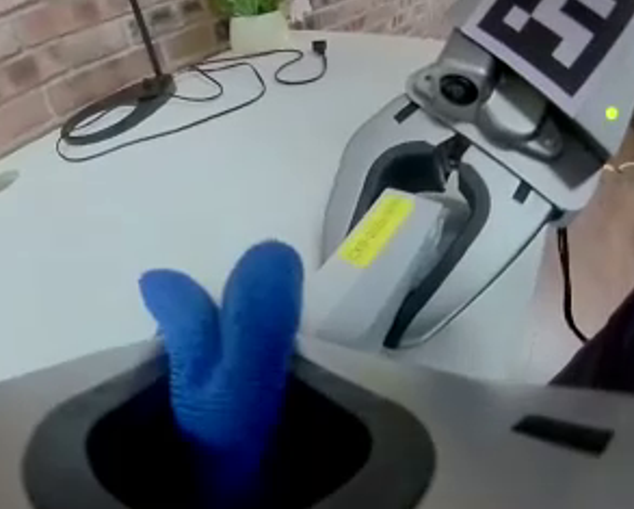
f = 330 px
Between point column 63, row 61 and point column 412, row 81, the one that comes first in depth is point column 412, row 81.
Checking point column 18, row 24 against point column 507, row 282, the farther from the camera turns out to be point column 18, row 24.
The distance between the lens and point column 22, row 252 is 21.5 centimetres.
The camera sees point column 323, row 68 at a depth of 46.4 centimetres.
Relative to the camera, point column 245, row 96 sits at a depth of 40.8 centimetres.
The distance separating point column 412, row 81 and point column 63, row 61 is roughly 50.4 centimetres.
